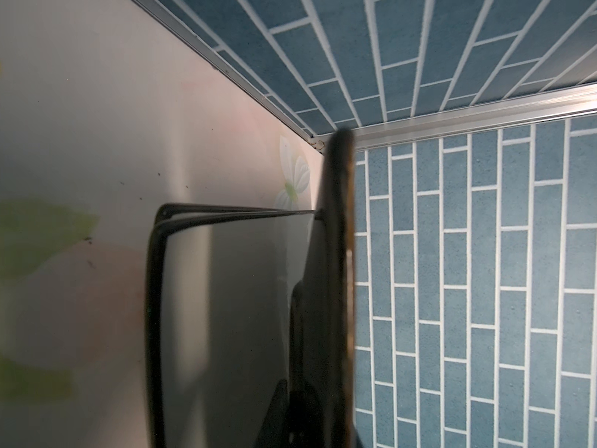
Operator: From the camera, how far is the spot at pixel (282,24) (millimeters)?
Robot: 211 millimeters
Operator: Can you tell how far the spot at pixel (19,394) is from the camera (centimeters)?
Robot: 7.0 centimeters
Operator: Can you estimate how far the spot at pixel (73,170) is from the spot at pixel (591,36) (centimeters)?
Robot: 41.4 centimeters
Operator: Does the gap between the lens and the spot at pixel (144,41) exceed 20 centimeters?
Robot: no
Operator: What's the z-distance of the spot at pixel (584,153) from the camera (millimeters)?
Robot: 361 millimeters
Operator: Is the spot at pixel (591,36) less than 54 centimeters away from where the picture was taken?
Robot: yes
